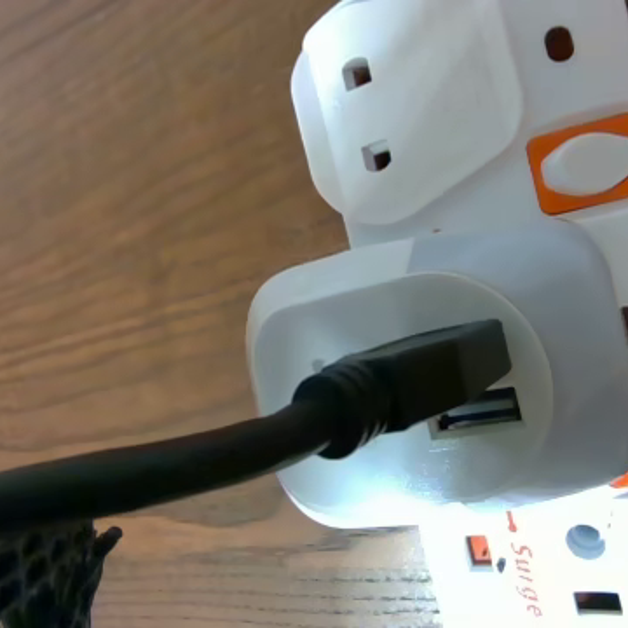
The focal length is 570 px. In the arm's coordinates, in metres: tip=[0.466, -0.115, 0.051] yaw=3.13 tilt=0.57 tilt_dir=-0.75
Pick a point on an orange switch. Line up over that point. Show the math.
Orange switch: pixel (595, 166)
Going straight down, the gripper lands at: (355, 516)
Gap right in the image ≈ 0.035 m
Gap up in the image ≈ 0.061 m
Image right, in the arm's axes = (cos(yaw), sin(yaw)) = (cos(3.13), sin(3.13)) = (-1.000, 0.012)
Image up, in the arm's axes = (-sin(yaw), cos(yaw)) = (-0.012, -1.000)
Move = gap right × image right + gap up × image up = 0.035 × (-1.000, 0.012) + 0.061 × (-0.012, -1.000) = (-0.036, -0.061) m
Target = tip + move = (0.466, -0.115) + (-0.036, -0.061) = (0.430, -0.176) m
Distance to move = √((-0.036)² + (-0.061)²) = 0.071 m
Lined up before moving (within 0.02 m)? 0.071 ≥ 0.02, so no
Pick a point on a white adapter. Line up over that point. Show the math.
White adapter: pixel (323, 332)
Going straight down, the gripper lands at: (355, 516)
Gap right in the image ≈ -0.004 m
Gap up in the image ≈ 0.031 m
Image right, in the arm's axes = (cos(yaw), sin(yaw)) = (cos(3.13), sin(3.13)) = (-1.000, 0.012)
Image up, in the arm's axes = (-sin(yaw), cos(yaw)) = (-0.012, -1.000)
Move = gap right × image right + gap up × image up = -0.004 × (-1.000, 0.012) + 0.031 × (-0.012, -1.000) = (0.004, -0.031) m
Target = tip + move = (0.466, -0.115) + (0.004, -0.031) = (0.470, -0.146) m
Distance to move = √(0.004² + (-0.031)²) = 0.031 m
Lined up before moving (within 0.02 m)? 0.031 ≥ 0.02, so no
